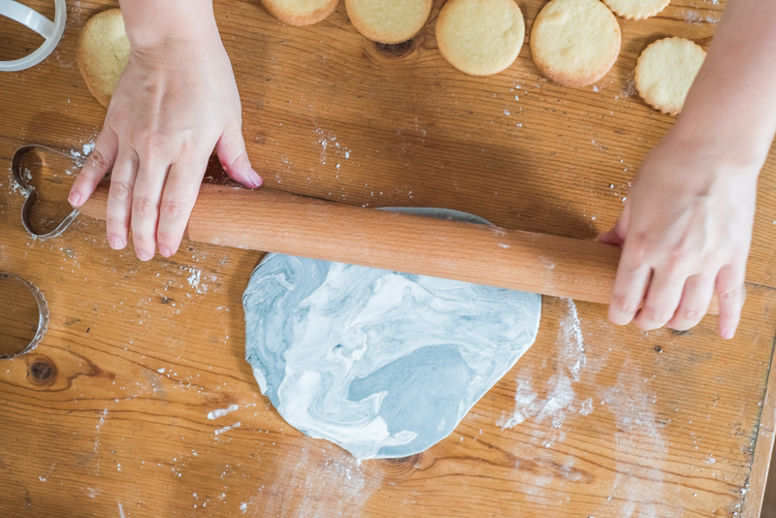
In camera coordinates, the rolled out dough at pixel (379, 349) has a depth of 17.6 in.
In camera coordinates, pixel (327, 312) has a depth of 17.6 in.
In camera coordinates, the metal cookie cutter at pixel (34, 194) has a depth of 17.9 in.
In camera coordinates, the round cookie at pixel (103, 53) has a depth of 17.4 in.
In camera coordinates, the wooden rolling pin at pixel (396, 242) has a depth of 15.8 in.
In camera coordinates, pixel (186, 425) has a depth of 17.8 in.
